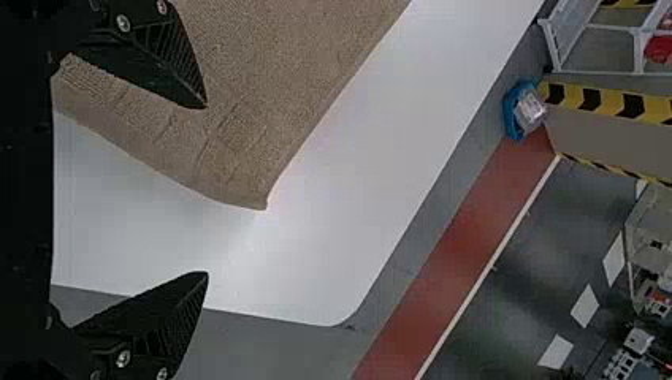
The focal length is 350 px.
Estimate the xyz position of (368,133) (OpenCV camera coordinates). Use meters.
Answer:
(0.026, -0.052, 0.328)

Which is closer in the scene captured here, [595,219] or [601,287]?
[595,219]

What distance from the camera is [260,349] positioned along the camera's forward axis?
1.49 metres

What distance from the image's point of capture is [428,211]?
188.0 centimetres

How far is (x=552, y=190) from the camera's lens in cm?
288.6

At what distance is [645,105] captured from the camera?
1.68 meters

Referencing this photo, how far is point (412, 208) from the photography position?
1.332ft

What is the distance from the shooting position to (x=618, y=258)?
6089 mm

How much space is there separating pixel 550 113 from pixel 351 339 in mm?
1829

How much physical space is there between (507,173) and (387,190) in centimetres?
218.9

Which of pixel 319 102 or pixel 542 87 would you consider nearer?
pixel 319 102

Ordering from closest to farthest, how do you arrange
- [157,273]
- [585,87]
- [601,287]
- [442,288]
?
[157,273] → [585,87] → [442,288] → [601,287]

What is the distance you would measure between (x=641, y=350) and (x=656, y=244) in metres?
6.49

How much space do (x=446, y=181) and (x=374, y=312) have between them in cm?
83.4

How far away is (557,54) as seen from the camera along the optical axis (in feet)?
6.30

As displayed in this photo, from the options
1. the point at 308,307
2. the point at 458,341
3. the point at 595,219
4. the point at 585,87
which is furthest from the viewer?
the point at 595,219

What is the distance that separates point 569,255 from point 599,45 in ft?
9.64

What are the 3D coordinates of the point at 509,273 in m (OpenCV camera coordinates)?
(1.485, 0.747, 3.020)

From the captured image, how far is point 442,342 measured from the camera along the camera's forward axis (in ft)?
8.84

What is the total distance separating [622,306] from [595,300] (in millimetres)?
3647

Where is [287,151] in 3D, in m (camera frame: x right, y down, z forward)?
(-0.043, -0.030, 0.275)

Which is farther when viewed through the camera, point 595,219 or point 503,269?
point 595,219

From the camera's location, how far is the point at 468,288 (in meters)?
2.61
